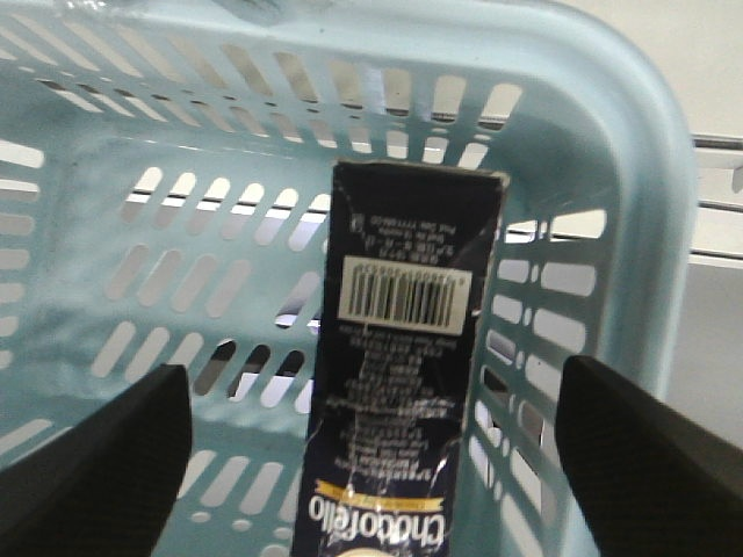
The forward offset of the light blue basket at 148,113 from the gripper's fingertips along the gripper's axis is 0.174 m.
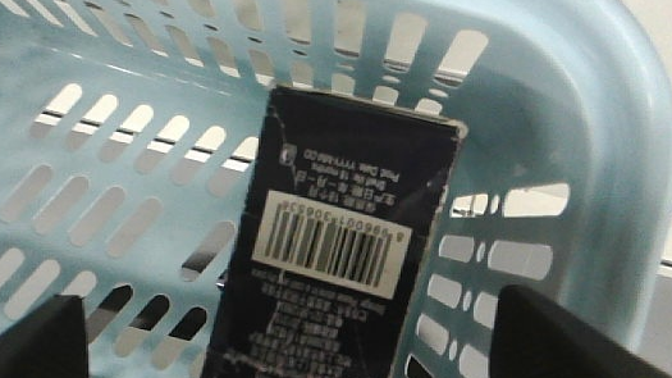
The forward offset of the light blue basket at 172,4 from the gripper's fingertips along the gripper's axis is 0.114 m.
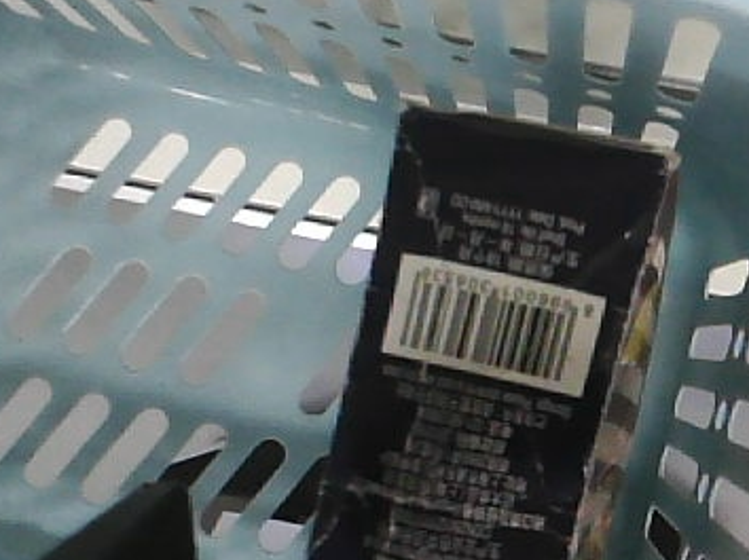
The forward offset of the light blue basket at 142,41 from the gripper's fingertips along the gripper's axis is 0.202 m.
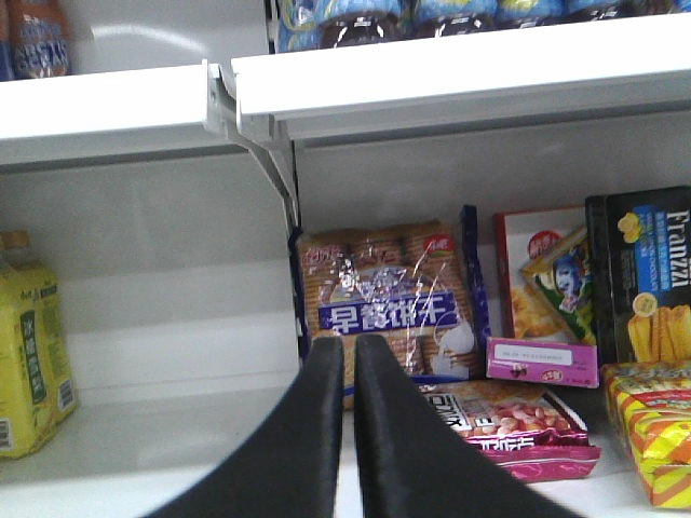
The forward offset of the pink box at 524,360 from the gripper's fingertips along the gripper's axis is 0.275 m.
